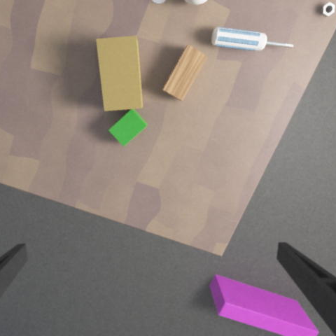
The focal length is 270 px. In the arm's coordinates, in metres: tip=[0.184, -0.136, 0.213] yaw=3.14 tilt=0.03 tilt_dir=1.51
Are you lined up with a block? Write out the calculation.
Block: at (128, 126)
Going straight down, the gripper lands at: (150, 140)
Error right in the picture ≈ -0.029 m
Error up in the picture ≈ 0.023 m
Picture right, in the arm's axes = (cos(yaw), sin(yaw)) = (cos(3.14), sin(3.14)) = (-1.000, 0.002)
Picture up, in the arm's axes = (-sin(yaw), cos(yaw)) = (-0.002, -1.000)
Move = error right × picture right + error up × picture up = -0.029 × (-1.000, 0.002) + 0.023 × (-0.002, -1.000) = (0.029, -0.023) m
Goal = tip + move = (0.184, -0.136) + (0.029, -0.023) = (0.213, -0.159) m
Distance to move = √(0.029² + (-0.023)²) = 0.037 m
Lined up (within 0.02 m)? 0.037 ≥ 0.02, so no
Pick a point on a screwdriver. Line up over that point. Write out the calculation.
Screwdriver: at (242, 39)
Going straight down, the gripper lands at: (150, 140)
Error right in the picture ≈ 0.113 m
Error up in the picture ≈ 0.126 m
Picture right, in the arm's axes = (cos(yaw), sin(yaw)) = (cos(3.14), sin(3.14)) = (-1.000, 0.002)
Picture up, in the arm's axes = (-sin(yaw), cos(yaw)) = (-0.002, -1.000)
Move = error right × picture right + error up × picture up = 0.113 × (-1.000, 0.002) + 0.126 × (-0.002, -1.000) = (-0.113, -0.126) m
Goal = tip + move = (0.184, -0.136) + (-0.113, -0.126) = (0.071, -0.262) m
Distance to move = √((-0.113)² + (-0.126)²) = 0.169 m
Already lined up (within 0.02 m)? 0.169 ≥ 0.02, so no
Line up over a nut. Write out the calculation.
Nut: at (330, 9)
Going straight down, the gripper lands at: (150, 140)
Error right in the picture ≈ 0.224 m
Error up in the picture ≈ 0.162 m
Picture right, in the arm's axes = (cos(yaw), sin(yaw)) = (cos(3.14), sin(3.14)) = (-1.000, 0.002)
Picture up, in the arm's axes = (-sin(yaw), cos(yaw)) = (-0.002, -1.000)
Move = error right × picture right + error up × picture up = 0.224 × (-1.000, 0.002) + 0.162 × (-0.002, -1.000) = (-0.224, -0.162) m
Goal = tip + move = (0.184, -0.136) + (-0.224, -0.162) = (-0.040, -0.298) m
Distance to move = √((-0.224)² + (-0.162)²) = 0.276 m
Already lined up (within 0.02 m)? 0.276 ≥ 0.02, so no
